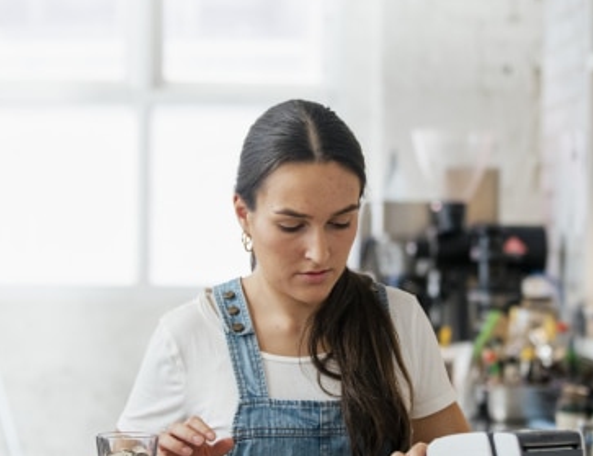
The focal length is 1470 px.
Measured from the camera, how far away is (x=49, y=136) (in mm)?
7074

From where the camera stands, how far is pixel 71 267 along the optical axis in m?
7.04

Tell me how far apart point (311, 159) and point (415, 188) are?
3.96 m

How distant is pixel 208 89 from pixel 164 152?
37cm

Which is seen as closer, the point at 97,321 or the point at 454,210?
the point at 454,210

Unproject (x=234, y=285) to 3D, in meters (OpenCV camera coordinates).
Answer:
(-0.11, 0.10, 2.67)

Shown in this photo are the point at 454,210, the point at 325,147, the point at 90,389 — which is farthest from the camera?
the point at 90,389

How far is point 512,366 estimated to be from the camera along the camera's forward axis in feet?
15.5

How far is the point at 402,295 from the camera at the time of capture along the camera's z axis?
2.71 metres

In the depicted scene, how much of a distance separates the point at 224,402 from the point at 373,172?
13.9 ft

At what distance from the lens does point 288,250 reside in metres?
2.50

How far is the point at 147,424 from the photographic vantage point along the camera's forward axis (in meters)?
2.54

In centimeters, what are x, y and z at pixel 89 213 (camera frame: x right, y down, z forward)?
(-99, -7, 705)

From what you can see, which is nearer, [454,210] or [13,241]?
[454,210]

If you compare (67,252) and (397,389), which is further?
(67,252)

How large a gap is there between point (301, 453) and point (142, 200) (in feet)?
14.9

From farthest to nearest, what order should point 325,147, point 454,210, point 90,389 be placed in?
point 90,389 > point 454,210 > point 325,147

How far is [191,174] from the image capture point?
279 inches

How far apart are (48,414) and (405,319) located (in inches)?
177

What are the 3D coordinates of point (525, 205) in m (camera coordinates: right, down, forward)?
(1.02, -0.10, 6.56)

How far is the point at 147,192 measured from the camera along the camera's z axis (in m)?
7.00

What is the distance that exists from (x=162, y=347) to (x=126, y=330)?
4.44m

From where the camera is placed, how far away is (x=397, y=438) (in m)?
2.57
